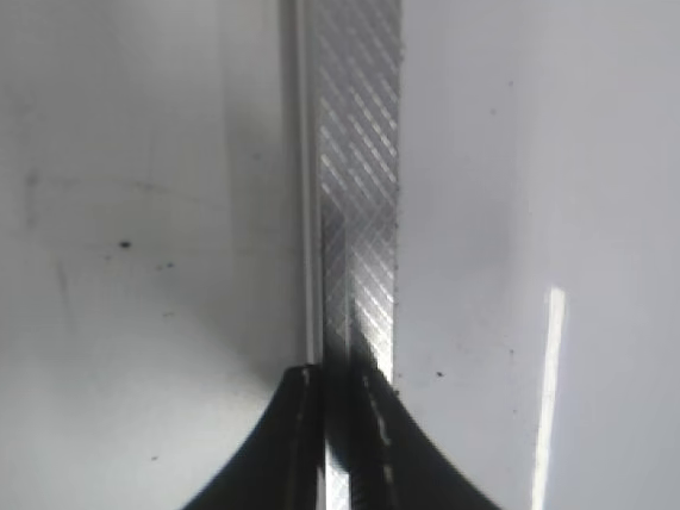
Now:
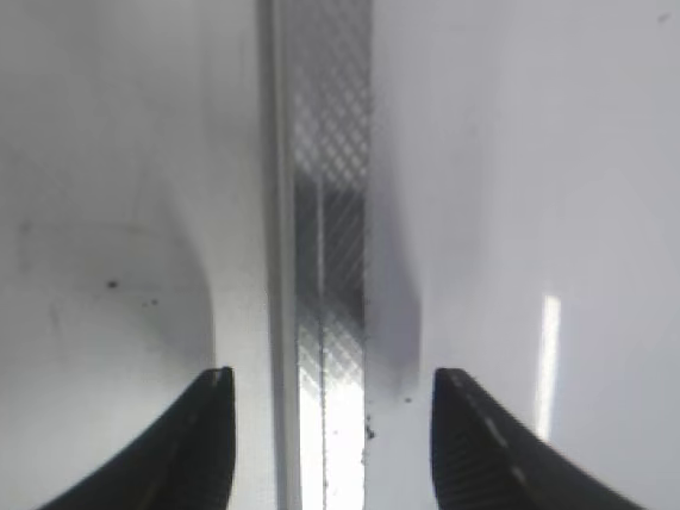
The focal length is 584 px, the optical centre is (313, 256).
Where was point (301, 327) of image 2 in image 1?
[327, 295]
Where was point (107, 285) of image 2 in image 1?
[119, 245]
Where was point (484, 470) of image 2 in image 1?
on the gripper
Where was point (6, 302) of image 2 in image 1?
[7, 262]
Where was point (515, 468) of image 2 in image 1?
on the gripper
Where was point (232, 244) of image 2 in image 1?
[253, 204]
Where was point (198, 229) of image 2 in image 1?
[216, 186]
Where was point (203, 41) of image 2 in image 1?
out of view
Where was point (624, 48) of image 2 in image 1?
out of view
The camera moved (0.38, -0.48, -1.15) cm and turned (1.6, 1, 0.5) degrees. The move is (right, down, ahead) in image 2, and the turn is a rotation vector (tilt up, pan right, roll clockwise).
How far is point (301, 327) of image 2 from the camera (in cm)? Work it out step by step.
Same point in image 1: (327, 295)
Lens distortion: small
Without the rotation = (327, 295) rotated by (-1.6, -1, -0.5) degrees = (317, 311)
Shift in x = 317 - 301 = 16 px
Pixels from centre = 317 - 313 = 4 px
Depth = (focal length × move right - pixels from centre × move ahead) / shift = (584 × 0.38 - 4 × (-1.15)) / 16 = (221.92 - (-4.6)) / 16 = 226.52 / 16 = 14.2 cm
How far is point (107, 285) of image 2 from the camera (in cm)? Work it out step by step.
Same point in image 1: (119, 245)
Lens distortion: small
Without the rotation = (119, 245) rotated by (-1.6, -1, -0.5) degrees = (108, 263)
Shift in y = 263 - 285 = -22 px
Pixels from centre = 263 - 256 = 7 px
Depth = (focal length × move down - pixels from centre × move ahead) / shift = (584 × (-0.48) - 7 × (-1.15)) / (-22) = (-280.32 - (-8.05)) / (-22) = -272.27 / (-22) = 12.4 cm
